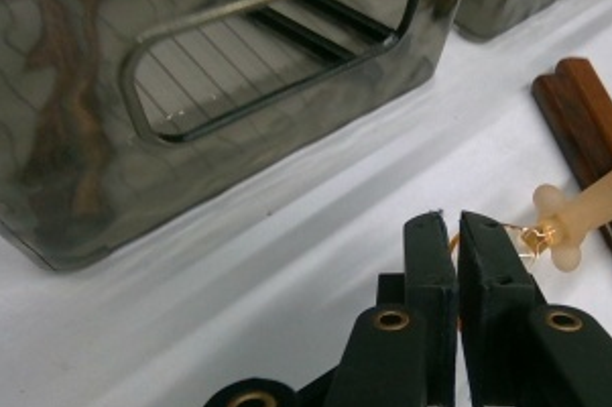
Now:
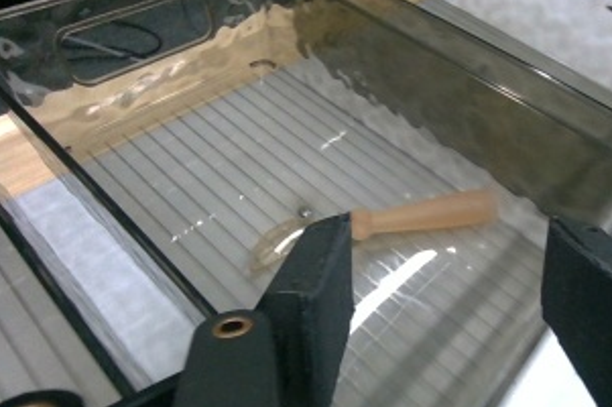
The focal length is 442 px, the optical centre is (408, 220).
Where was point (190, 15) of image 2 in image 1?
out of view
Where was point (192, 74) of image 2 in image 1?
out of view
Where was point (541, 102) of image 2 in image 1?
out of view
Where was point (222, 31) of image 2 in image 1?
out of view
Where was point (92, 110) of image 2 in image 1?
out of view
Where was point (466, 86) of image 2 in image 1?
out of view
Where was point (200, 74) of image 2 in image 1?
out of view
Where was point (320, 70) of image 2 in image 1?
out of view
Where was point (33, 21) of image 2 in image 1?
out of view
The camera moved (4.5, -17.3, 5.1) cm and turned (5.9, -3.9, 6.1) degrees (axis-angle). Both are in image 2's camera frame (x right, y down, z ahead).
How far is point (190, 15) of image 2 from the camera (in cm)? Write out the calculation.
Match in image 1: out of view, so can't triangulate
Estimated depth ≈ 25.8 cm
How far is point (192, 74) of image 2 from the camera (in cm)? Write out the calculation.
Match in image 1: out of view, so can't triangulate
Estimated depth ≈ 27.4 cm
